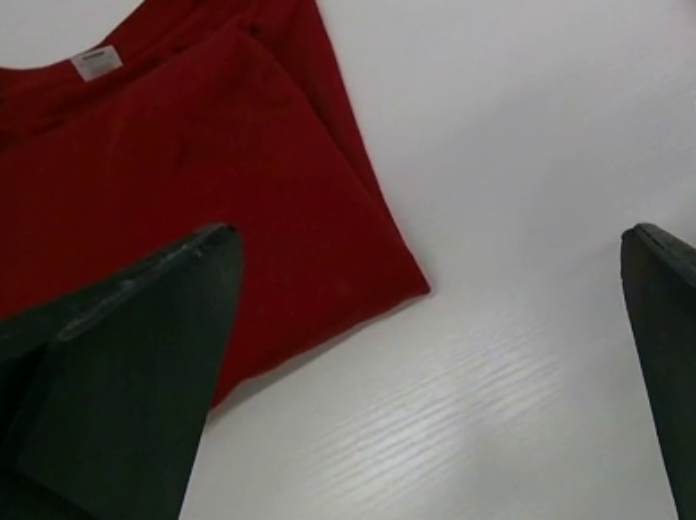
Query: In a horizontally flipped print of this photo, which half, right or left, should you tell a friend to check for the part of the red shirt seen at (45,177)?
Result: right
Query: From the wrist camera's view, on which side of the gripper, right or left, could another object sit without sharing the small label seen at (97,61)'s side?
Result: right
